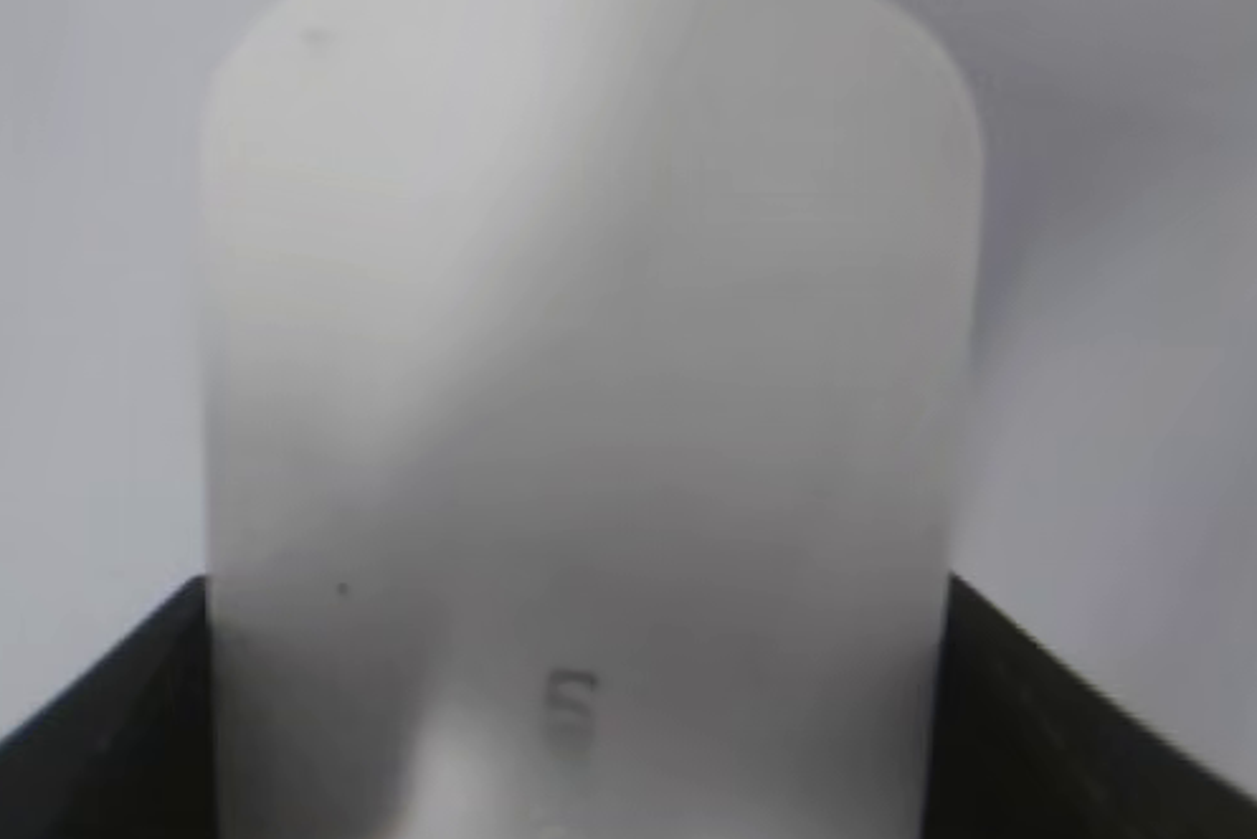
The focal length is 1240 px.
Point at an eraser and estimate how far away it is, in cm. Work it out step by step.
Pixel: (586, 467)
Edge pixels: (209, 506), (949, 506)
Span in pixels = 949 - 209 = 740 px
Actual span ≈ 6.1 cm
Depth = focal length × actual span / span in pixels = 1240 × 6.1 / 740 = 10.2 cm
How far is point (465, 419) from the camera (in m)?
0.100
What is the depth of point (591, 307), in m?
0.099
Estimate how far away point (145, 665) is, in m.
0.097
